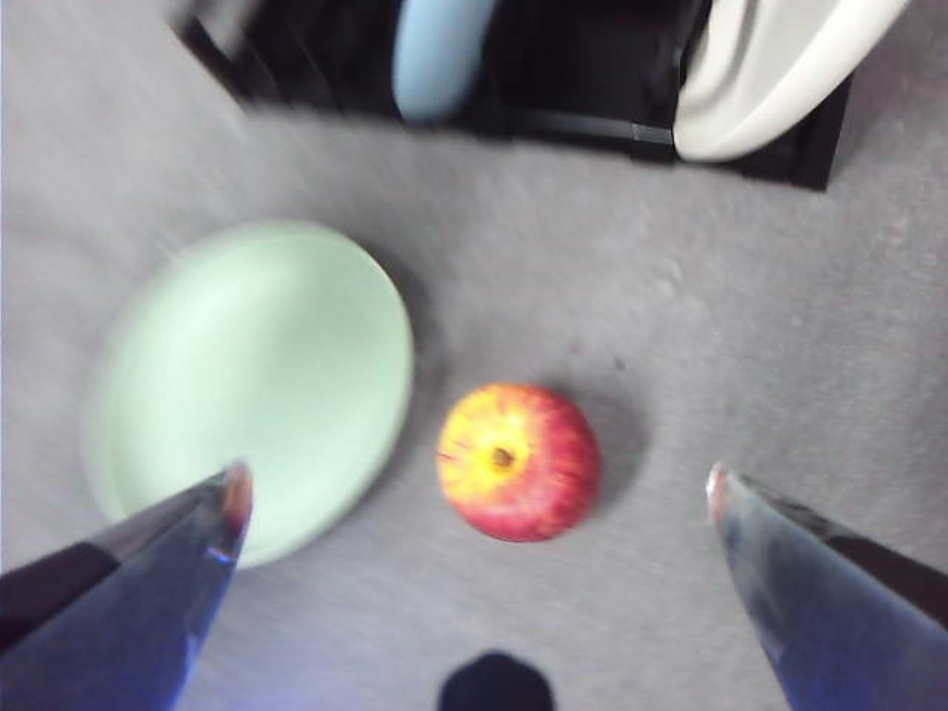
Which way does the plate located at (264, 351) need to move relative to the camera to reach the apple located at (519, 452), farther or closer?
Closer.
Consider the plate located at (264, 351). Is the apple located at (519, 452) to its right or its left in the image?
Right.
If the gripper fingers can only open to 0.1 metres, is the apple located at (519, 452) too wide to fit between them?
Nope.
